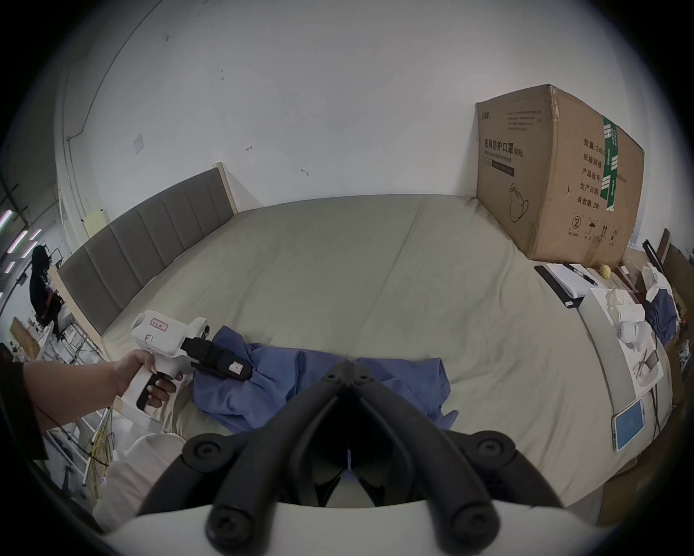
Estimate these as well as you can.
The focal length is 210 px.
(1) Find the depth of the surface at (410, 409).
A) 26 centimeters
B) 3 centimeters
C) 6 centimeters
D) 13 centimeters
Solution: C) 6 centimeters
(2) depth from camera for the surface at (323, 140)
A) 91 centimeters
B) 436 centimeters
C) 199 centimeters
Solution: A) 91 centimeters
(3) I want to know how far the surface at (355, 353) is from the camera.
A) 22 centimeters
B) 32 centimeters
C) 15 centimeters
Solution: B) 32 centimeters
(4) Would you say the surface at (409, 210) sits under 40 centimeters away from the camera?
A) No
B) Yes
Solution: A) No
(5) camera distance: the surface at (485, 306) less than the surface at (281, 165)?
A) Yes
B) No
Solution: A) Yes
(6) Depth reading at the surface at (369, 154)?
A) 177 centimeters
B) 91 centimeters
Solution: B) 91 centimeters
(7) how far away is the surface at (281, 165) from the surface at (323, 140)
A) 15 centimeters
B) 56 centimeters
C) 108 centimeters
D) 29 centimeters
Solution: D) 29 centimeters
